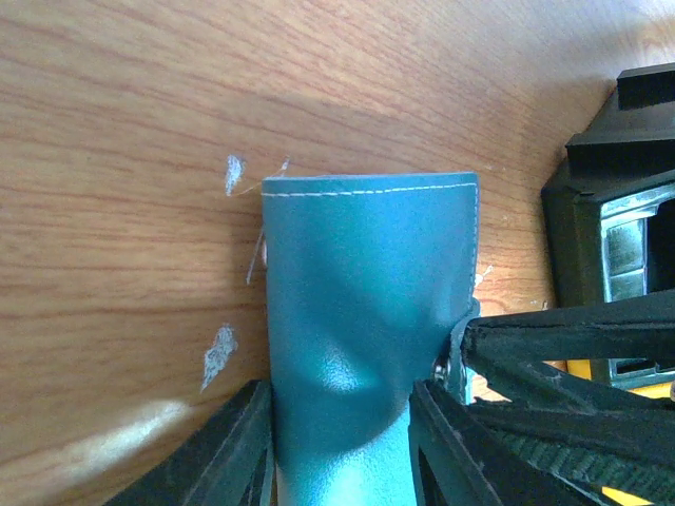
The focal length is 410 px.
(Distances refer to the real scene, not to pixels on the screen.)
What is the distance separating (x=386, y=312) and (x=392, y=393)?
0.020 m

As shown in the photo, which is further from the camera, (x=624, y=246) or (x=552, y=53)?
(x=552, y=53)

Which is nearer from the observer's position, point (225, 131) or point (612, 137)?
point (225, 131)

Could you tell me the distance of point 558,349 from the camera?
9.8 cm

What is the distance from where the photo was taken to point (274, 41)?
0.292 feet

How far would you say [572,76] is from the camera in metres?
0.212

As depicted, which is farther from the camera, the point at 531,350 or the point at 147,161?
the point at 531,350

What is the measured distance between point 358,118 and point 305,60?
0.021m

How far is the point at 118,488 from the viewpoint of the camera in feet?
0.253

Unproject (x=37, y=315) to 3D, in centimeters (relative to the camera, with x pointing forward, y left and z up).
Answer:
(6.5, 4.7, -1.0)

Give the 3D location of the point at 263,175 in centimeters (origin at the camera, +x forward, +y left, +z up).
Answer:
(9.1, 1.6, 1.7)

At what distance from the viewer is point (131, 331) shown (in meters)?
0.075

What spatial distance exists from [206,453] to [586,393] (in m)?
0.097

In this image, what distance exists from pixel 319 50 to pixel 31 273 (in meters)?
0.075

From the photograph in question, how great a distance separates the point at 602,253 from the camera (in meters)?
0.172

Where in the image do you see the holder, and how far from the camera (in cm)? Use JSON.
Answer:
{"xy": [369, 295], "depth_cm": 8.5}

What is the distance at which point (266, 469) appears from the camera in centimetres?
9.0

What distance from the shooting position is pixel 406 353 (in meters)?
0.094
